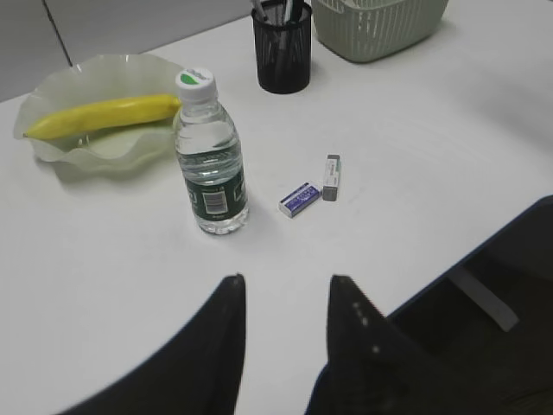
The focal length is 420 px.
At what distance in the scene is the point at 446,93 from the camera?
59.2 cm

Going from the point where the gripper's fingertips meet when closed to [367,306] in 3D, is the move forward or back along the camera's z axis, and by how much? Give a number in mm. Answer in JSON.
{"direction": "back", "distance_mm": 22}

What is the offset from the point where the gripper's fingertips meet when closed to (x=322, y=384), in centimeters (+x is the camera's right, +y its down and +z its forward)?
(3.4, 11.8, 22.1)

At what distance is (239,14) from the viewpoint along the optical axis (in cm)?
76.6

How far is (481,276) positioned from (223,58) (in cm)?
97.6

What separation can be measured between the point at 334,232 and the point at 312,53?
35.7 cm

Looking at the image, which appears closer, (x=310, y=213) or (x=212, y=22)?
(x=310, y=213)

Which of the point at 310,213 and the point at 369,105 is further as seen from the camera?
the point at 369,105

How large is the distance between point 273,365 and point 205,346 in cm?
29.4

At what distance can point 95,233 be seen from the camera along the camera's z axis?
45.3 centimetres

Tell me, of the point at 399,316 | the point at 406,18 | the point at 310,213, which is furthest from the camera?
the point at 406,18

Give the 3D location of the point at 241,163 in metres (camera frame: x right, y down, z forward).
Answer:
(-0.033, -0.026, 0.402)

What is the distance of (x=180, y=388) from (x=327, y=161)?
1.458 feet

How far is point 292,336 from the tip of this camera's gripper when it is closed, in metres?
0.26

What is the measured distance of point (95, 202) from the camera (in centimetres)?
48.2

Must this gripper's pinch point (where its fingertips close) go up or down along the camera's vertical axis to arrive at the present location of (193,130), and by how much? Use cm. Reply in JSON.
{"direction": "up", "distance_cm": 8.7}

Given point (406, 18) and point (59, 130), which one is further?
point (406, 18)

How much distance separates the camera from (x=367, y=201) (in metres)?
0.47

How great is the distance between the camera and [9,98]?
627 mm

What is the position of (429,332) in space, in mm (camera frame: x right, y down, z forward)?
(400, 370, 1126)

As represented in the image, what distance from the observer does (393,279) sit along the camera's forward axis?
40.2 centimetres

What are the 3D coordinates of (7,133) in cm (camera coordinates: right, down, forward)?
(-35.9, -7.8, 57.2)

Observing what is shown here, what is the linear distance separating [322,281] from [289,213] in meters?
0.09

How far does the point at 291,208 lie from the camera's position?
1.481 feet

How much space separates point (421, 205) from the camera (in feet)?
1.51

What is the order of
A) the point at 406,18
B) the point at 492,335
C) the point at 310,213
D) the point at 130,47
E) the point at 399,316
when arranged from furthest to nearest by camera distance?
the point at 492,335 → the point at 130,47 → the point at 406,18 → the point at 310,213 → the point at 399,316

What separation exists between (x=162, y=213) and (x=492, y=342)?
0.99m
